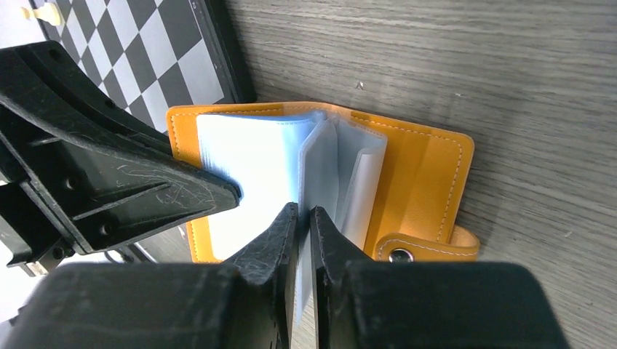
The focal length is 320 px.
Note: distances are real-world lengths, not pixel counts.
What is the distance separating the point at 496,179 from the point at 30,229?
8.23 inches

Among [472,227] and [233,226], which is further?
[233,226]

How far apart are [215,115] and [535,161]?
138 millimetres

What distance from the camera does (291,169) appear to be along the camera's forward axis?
0.514ft

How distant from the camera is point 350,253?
3.43 inches

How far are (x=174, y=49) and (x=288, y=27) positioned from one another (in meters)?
0.09

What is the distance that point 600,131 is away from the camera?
102 mm

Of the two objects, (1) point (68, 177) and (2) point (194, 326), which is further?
(1) point (68, 177)

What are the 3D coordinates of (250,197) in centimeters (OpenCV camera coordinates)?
(-3.2, 1.2, 17.0)

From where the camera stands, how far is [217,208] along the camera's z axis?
171 mm

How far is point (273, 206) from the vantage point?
0.17m

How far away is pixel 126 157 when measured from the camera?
149mm

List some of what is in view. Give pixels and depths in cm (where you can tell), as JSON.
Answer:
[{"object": "light blue card", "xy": [247, 155], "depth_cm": 15.9}, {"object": "greyish clear sleeve", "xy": [317, 155]}]

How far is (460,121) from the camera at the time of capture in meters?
0.13

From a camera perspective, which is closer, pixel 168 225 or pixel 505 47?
pixel 505 47

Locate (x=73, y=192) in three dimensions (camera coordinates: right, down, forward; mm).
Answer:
(-116, 8, 153)

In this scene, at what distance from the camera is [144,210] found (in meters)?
0.17
